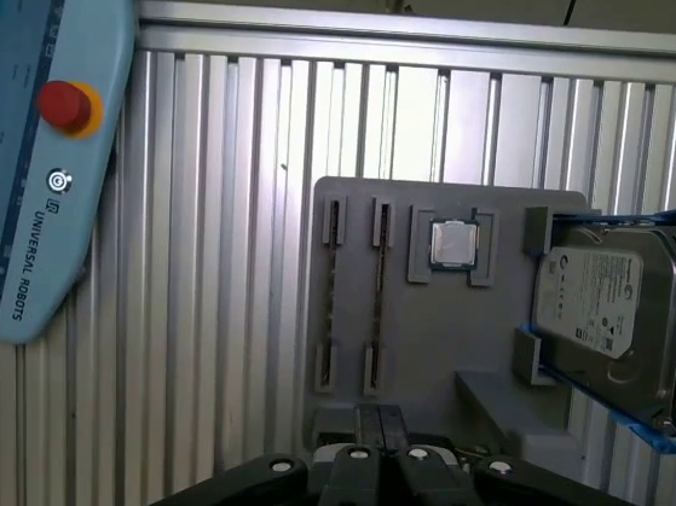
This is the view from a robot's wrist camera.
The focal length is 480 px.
Give me the depth of the hard drive at 613,319. (Unit: millimetres) Just the number.
Answer:
261
If I'm looking through this camera, how far away is the ram at 376,294? (Unit: millimetres) Just the number.
Answer:
362
Check whether the distance from the camera to the light-blue teach pendant at 15,156 is below 160 mm. (Y/N)
Answer:
N
How far does the camera sit from the grey parts tray at 438,338? (Unit: millimetres) Just the number.
Answer:
366
distance from camera to the ribbed metal table at 221,278? (Unit: millimetres) Just the number.
Answer:
369
Quick one: depth of the small silver processor chip at 450,244? (Unit: millimetres) Just the number.
Answer:
351
